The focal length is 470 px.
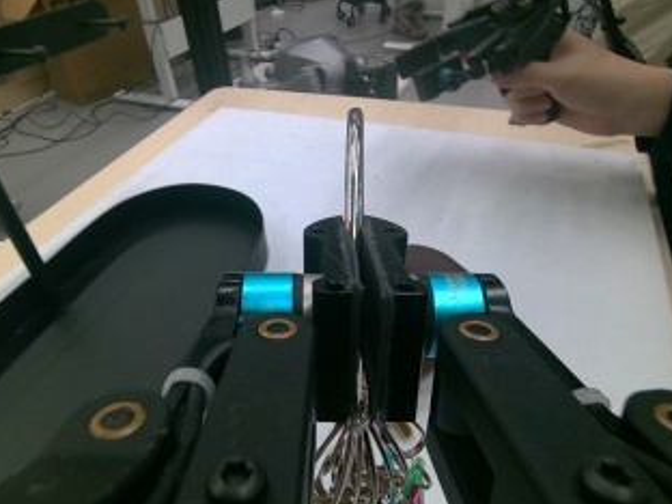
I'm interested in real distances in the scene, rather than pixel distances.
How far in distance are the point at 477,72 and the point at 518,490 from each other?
388 mm

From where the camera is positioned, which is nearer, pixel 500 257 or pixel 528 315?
pixel 528 315

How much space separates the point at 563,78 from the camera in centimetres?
37.8

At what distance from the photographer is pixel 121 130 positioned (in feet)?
6.689

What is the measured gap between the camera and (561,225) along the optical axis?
1.341ft

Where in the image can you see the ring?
(354, 171)

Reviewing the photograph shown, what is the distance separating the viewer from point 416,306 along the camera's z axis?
0.083 metres

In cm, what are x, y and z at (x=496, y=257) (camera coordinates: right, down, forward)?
(12.7, 0.4, 38.0)

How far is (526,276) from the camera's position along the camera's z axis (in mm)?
362

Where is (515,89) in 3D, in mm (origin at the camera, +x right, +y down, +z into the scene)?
(152, -138, 404)

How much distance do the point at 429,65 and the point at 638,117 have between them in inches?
6.72

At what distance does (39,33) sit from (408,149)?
0.356 metres

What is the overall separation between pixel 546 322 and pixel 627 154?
10.68 inches

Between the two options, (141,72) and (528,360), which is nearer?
(528,360)

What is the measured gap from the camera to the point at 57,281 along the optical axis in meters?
0.355

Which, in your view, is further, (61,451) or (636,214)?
(636,214)

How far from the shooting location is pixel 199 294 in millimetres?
359

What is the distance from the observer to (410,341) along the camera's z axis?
0.276ft
